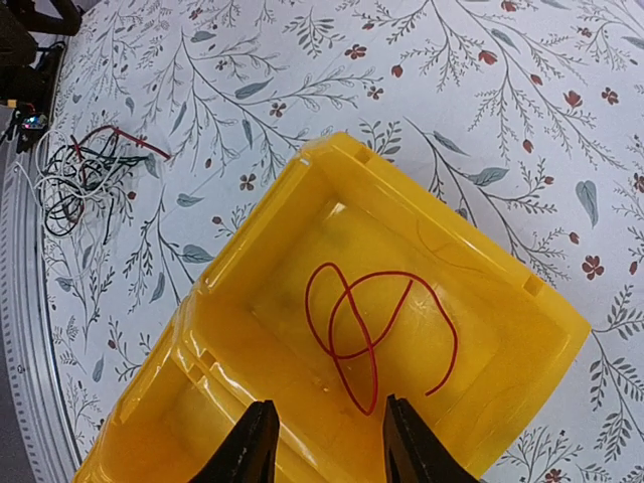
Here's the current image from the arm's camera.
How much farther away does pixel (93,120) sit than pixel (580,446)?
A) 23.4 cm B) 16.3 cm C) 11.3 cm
B
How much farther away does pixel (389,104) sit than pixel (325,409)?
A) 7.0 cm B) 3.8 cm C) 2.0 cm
A
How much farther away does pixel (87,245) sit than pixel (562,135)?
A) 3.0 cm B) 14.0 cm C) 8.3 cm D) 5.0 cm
C
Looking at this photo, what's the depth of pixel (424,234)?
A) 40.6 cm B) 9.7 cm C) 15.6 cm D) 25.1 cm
C
